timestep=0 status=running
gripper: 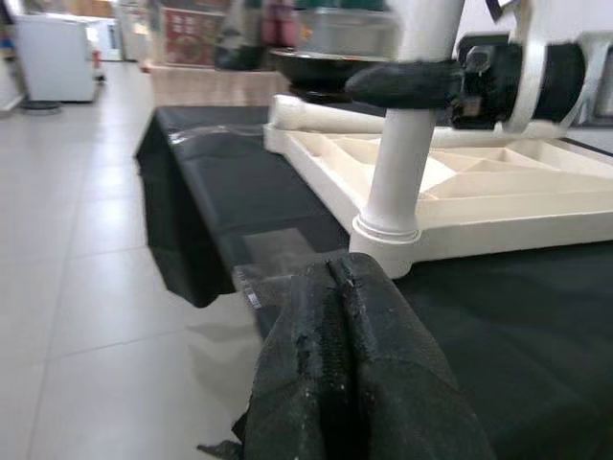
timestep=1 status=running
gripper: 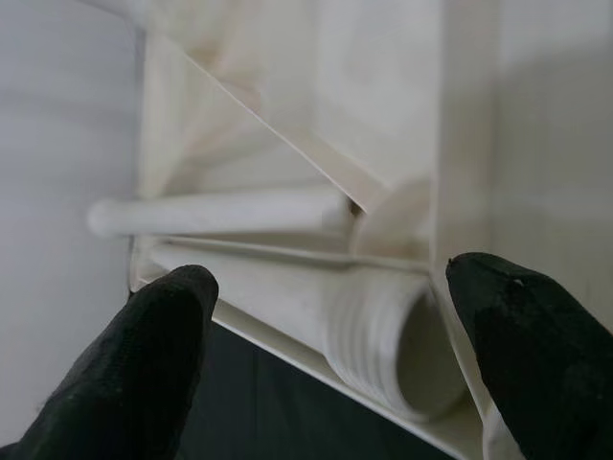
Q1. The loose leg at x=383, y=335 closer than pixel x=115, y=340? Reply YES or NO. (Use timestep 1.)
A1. NO

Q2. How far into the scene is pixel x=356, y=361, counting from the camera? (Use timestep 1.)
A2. 12.3 centimetres

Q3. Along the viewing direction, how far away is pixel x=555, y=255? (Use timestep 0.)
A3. 37.7 centimetres

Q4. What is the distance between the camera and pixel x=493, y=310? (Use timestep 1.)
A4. 7.8 centimetres

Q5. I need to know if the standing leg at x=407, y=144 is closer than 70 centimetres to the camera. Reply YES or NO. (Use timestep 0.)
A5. YES

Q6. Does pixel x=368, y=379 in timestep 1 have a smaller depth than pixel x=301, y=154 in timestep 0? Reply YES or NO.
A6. YES

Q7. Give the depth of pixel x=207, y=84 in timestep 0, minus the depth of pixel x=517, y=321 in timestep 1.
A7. 137.5 centimetres

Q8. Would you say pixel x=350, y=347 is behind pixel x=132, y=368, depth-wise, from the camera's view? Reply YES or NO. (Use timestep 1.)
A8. YES

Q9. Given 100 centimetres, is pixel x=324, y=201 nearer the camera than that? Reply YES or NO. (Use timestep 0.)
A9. YES

